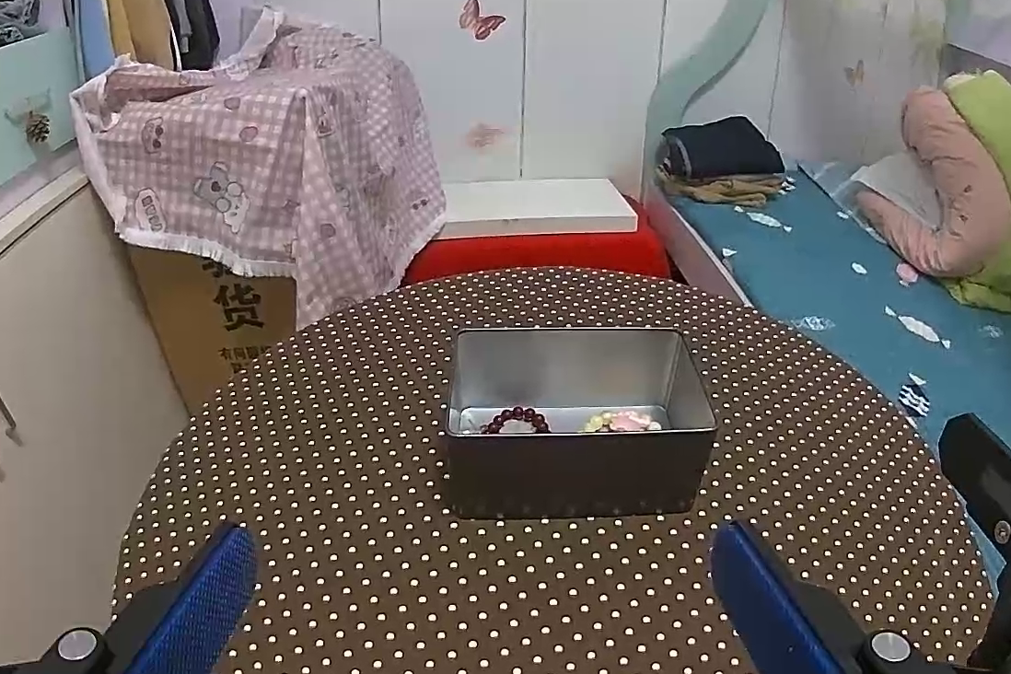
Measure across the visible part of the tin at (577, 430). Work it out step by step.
True size ≈ 11.9 cm
Endpoints: (577, 517), (578, 327)
Size in pixels = √((578 - 577)² + (517 - 327)²) = 190 px
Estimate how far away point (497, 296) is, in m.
0.520
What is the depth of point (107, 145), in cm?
81.0
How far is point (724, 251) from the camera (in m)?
1.230
